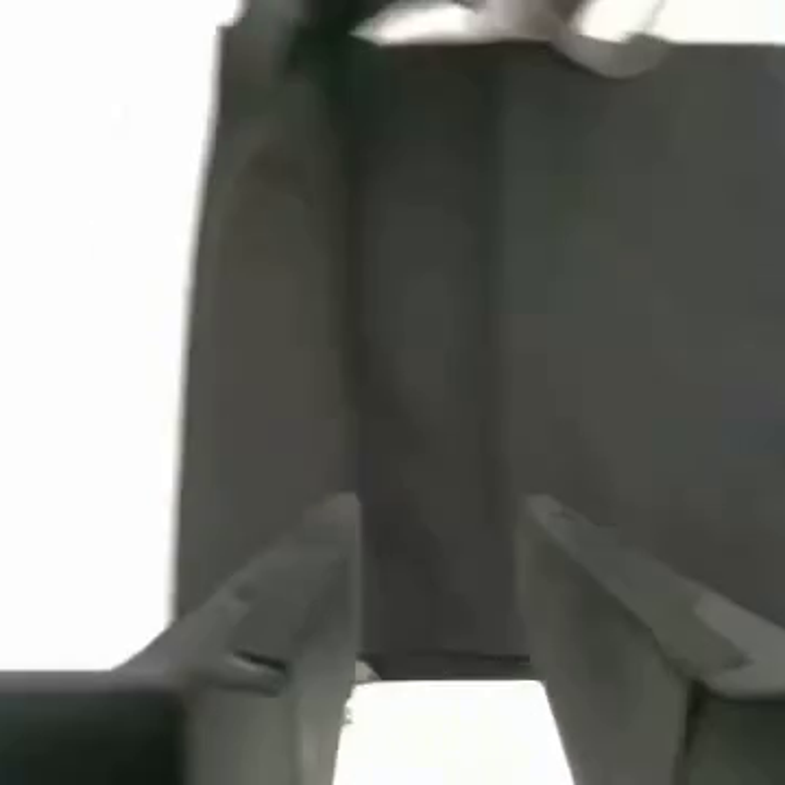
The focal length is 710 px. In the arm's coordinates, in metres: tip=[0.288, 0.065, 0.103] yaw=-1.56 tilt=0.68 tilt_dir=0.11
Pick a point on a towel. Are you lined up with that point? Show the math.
Towel: pixel (524, 328)
Where the gripper would land, going straight down: (438, 568)
Error right in the image ≈ 0.029 m
Error up in the image ≈ 0.077 m
Image right, in the arm's axes = (cos(yaw), sin(yaw)) = (cos(-1.56), sin(-1.56)) = (0.011, -1.000)
Image up, in the arm's axes = (-sin(yaw), cos(yaw)) = (1.000, 0.011)
Move = error right × image right + error up × image up = 0.029 × (0.011, -1.000) + 0.077 × (1.000, 0.011) = (0.077, -0.028) m
New position = tip + move = (0.288, 0.065) + (0.077, -0.028) = (0.365, 0.037) m
Length of the move = √(0.077² + (-0.028)²) = 0.082 m
Lined up (within 0.02 m)? 0.082 ≥ 0.02, so no
